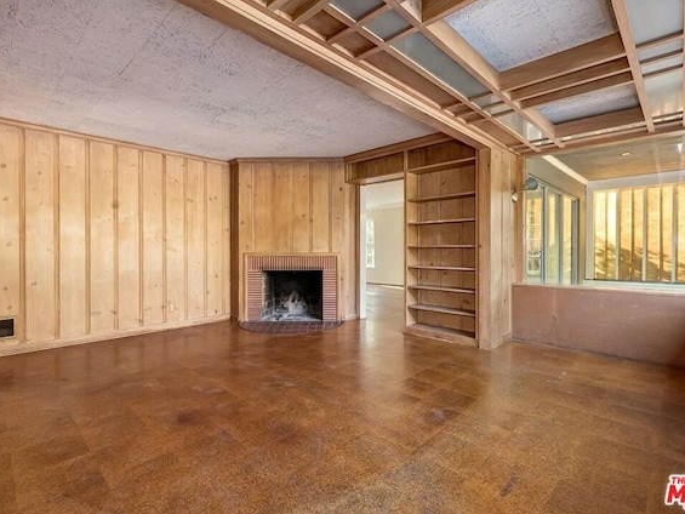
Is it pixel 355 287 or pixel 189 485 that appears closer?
pixel 189 485

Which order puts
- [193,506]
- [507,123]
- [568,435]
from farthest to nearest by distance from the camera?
[507,123], [568,435], [193,506]

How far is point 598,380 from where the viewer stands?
10.1 feet

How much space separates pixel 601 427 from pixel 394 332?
2657mm

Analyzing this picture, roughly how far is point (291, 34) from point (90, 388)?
9.80 ft

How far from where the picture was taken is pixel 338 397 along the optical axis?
267cm

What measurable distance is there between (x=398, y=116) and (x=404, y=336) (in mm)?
2596

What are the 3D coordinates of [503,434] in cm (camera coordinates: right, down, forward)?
(96, 106, 215)

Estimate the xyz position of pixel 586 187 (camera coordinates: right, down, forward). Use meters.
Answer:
(3.64, -1.04, 5.42)

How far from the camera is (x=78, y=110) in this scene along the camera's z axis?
343 centimetres

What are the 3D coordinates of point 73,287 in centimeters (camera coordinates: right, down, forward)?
(-314, 36, 412)

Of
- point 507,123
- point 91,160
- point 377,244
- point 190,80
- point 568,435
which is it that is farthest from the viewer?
point 377,244

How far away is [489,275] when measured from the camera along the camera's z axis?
3.97 m

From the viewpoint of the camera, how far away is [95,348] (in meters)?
3.97

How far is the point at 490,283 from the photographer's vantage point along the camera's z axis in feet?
13.0

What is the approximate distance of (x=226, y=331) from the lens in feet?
15.7

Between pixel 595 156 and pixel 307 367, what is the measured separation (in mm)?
4177

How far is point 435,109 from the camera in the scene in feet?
10.1

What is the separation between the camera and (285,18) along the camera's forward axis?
183cm

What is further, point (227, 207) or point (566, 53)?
point (227, 207)

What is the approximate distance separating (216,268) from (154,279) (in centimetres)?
91

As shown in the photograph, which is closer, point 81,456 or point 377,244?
point 81,456

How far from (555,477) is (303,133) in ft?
12.4
